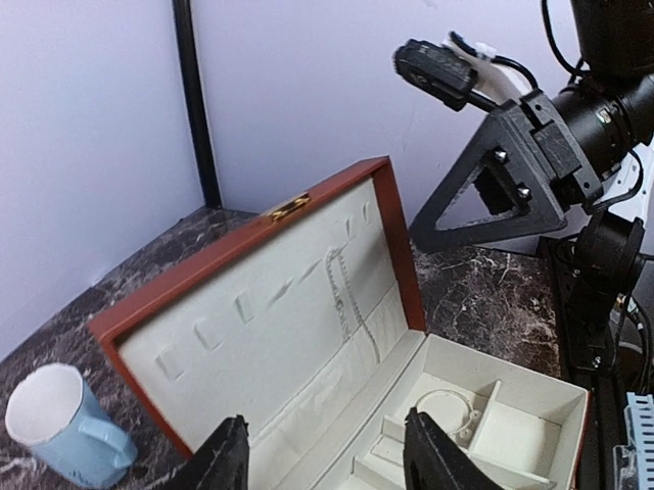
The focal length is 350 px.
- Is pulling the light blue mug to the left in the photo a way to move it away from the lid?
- yes
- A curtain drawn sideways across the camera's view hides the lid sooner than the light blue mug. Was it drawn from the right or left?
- right
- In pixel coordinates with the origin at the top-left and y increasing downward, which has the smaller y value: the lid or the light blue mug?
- the lid
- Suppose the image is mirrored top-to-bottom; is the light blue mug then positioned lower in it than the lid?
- no
